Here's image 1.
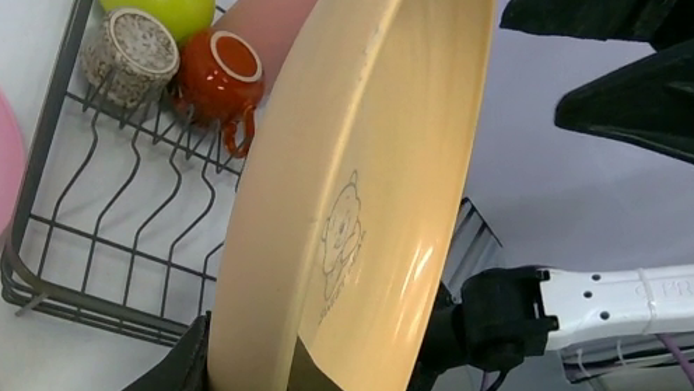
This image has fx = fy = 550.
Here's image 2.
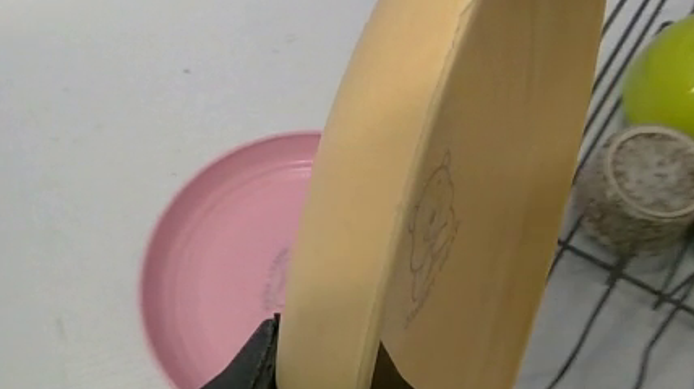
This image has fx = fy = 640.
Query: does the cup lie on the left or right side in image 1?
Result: left
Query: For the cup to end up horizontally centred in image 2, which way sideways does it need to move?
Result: left
